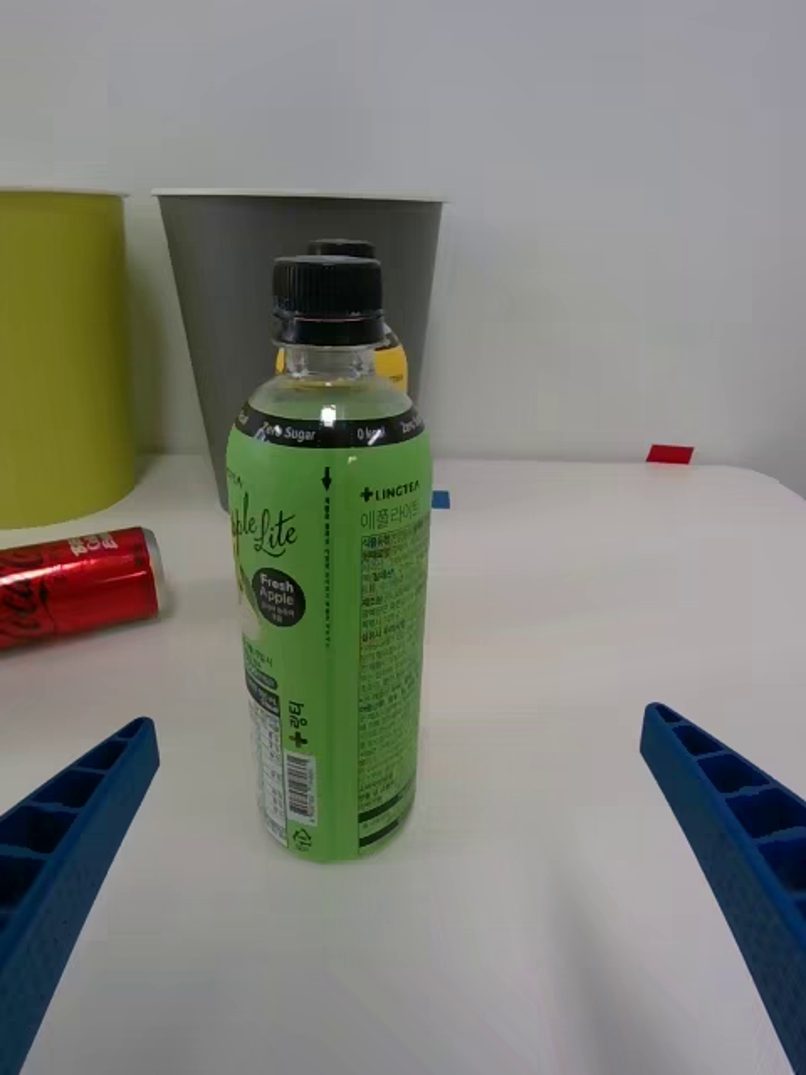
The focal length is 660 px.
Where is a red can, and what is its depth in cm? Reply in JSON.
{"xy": [118, 576], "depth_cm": 35.6}
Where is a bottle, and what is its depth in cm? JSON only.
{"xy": [328, 487], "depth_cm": 17.3}
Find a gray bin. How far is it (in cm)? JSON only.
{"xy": [222, 259], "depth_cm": 40.4}
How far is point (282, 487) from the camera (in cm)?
17.5
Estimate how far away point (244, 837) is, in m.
0.26
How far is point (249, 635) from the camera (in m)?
0.21
